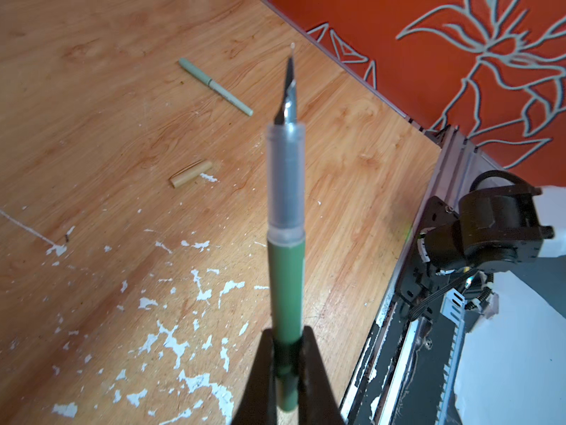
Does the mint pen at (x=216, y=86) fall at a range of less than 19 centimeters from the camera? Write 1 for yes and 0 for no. 0
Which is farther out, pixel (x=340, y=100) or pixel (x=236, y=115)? pixel (x=340, y=100)
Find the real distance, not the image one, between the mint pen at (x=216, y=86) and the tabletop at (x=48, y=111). 22.0 centimeters
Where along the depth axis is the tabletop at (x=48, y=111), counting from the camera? 29.9 centimeters
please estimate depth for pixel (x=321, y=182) 38.3 centimeters
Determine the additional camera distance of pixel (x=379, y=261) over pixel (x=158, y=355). 11.6 centimeters
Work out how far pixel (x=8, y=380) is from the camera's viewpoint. 21.1 centimeters
